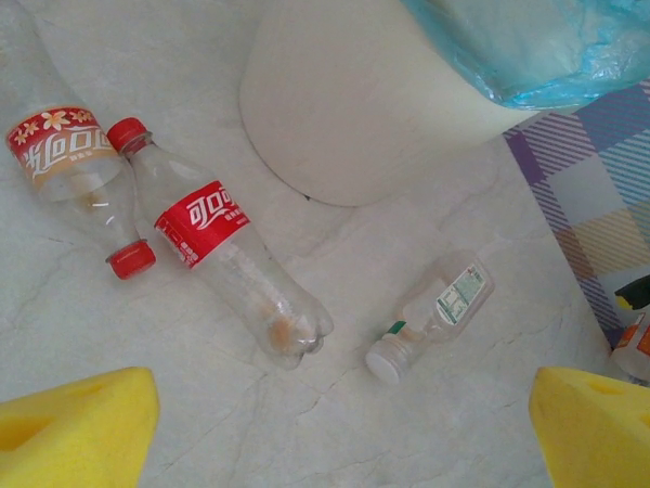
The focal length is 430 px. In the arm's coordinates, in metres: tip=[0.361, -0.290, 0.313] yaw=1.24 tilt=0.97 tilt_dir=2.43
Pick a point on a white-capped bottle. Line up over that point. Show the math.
White-capped bottle: pixel (453, 287)
Where the gripper would land: (162, 410)
Offset right in the picture ~ 0.248 m
Offset up in the picture ~ 0.114 m
Picture right, in the arm's axes = (cos(yaw), sin(yaw)) = (cos(1.24), sin(1.24)) = (0.325, 0.946)
Picture up, in the arm's axes = (-sin(yaw), cos(yaw)) = (-0.946, 0.325)
Move = offset right * picture right + offset up * picture up = 0.248 * (0.325, 0.946) + 0.114 * (-0.946, 0.325) = (-0.027, 0.272) m
Target = tip + move = (0.361, -0.290) + (-0.027, 0.272) = (0.334, -0.018) m
Distance to move = sqrt((-0.027)**2 + 0.272**2) = 0.273 m
Already lined up (within 0.02 m)? 0.273 >= 0.02, so no
